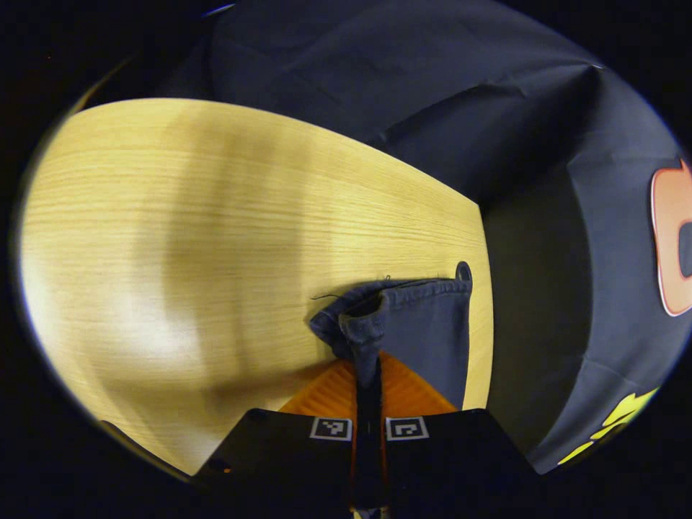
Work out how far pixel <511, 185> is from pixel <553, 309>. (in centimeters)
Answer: 23.9
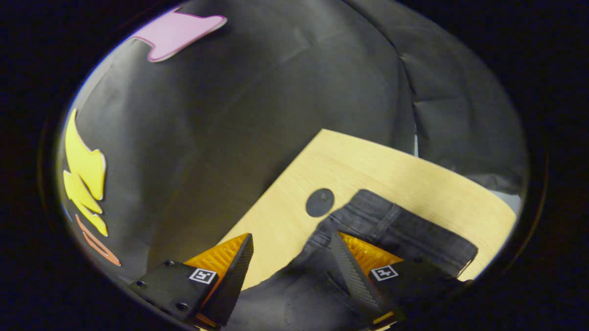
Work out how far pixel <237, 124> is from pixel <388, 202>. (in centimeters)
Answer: 25.6
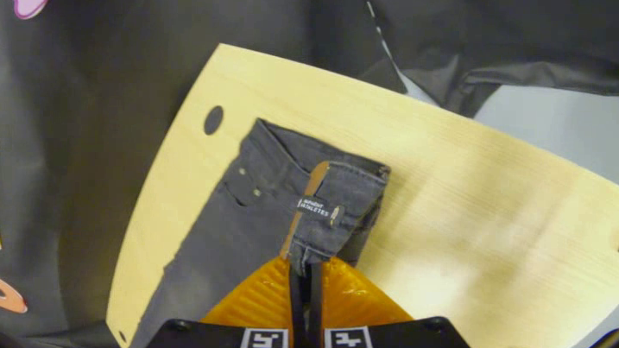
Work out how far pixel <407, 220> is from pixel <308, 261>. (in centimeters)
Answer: 11.5
